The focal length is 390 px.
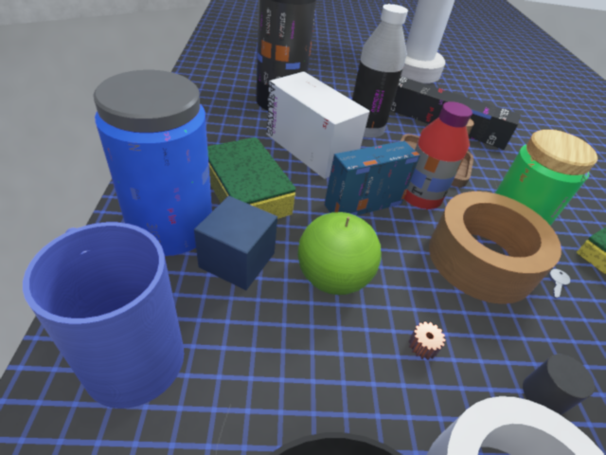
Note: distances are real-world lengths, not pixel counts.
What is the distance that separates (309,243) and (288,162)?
200 millimetres

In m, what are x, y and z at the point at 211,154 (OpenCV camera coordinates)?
(-0.102, -0.080, 0.436)

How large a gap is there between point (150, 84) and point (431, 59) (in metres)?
0.576

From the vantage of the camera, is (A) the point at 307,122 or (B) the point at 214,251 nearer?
(B) the point at 214,251

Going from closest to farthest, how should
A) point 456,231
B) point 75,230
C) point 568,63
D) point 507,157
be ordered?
point 75,230 → point 456,231 → point 507,157 → point 568,63

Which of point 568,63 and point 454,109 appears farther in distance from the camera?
point 568,63

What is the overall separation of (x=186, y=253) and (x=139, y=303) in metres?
0.173

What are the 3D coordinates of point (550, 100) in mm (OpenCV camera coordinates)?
(465, -237, 738)

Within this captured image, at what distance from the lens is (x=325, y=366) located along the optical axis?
12.49 inches

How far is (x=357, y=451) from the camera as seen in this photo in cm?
23.4

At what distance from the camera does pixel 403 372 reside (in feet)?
1.054

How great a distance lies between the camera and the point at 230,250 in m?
0.331

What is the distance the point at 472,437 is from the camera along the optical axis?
244 millimetres

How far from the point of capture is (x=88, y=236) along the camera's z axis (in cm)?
24.9

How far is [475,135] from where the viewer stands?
1.958ft

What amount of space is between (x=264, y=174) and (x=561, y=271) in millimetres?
332

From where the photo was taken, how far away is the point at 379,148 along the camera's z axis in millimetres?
422
